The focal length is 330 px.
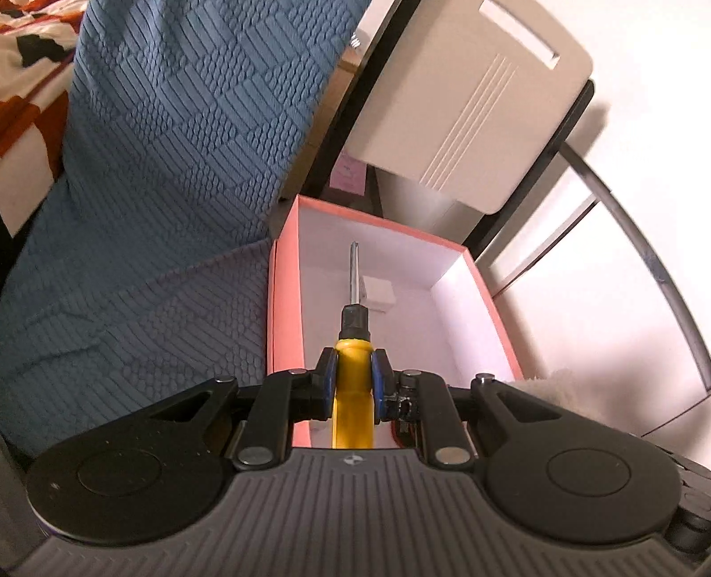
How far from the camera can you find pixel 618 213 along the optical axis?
39.0 cm

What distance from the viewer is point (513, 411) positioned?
80 mm

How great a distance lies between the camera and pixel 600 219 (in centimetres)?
41.9

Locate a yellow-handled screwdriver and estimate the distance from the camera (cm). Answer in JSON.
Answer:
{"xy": [353, 356], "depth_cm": 13.7}

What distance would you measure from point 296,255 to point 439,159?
252mm

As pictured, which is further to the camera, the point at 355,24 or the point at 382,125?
the point at 382,125

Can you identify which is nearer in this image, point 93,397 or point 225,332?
point 93,397

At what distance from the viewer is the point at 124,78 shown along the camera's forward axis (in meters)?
0.29

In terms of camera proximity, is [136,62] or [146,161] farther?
[146,161]

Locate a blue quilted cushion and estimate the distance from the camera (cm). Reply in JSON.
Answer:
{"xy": [155, 178], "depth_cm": 39.5}

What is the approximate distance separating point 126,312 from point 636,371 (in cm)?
67.2

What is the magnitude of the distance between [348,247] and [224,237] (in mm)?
189

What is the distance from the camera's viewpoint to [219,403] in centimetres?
7.8

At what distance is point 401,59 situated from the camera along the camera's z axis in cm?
33.8

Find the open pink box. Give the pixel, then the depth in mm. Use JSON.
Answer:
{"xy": [284, 311], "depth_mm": 362}

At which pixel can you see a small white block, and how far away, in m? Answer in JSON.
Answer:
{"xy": [378, 293], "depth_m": 0.513}

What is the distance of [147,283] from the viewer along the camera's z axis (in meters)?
0.37

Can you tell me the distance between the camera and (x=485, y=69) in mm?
347

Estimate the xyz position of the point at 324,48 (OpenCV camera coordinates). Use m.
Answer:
(-0.037, -0.279, 0.317)

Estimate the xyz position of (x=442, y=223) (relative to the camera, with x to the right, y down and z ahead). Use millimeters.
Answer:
(231, -173, 860)

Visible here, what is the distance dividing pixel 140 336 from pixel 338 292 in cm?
28.9
